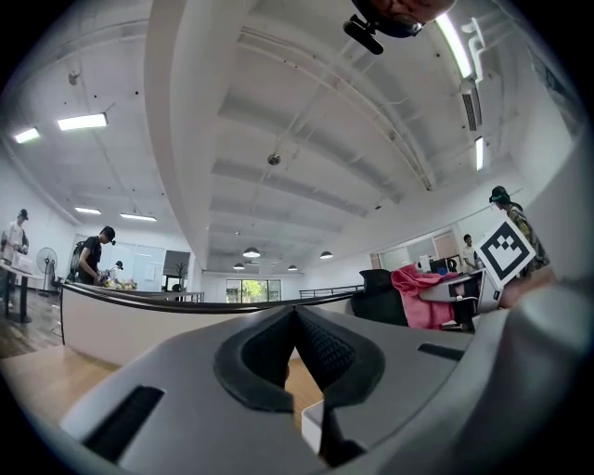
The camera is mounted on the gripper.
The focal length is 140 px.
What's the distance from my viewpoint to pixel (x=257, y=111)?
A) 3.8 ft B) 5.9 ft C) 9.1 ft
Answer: B) 5.9 ft
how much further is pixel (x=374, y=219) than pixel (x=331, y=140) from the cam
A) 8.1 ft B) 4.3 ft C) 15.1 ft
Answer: A) 8.1 ft
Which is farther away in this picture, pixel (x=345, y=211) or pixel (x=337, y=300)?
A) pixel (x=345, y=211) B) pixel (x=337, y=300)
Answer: A) pixel (x=345, y=211)
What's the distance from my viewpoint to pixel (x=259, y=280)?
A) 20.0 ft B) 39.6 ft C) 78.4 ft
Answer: A) 20.0 ft
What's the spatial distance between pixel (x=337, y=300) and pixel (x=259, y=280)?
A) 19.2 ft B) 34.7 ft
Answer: A) 19.2 ft
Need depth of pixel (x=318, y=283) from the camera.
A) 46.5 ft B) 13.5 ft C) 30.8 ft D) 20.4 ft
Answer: D) 20.4 ft
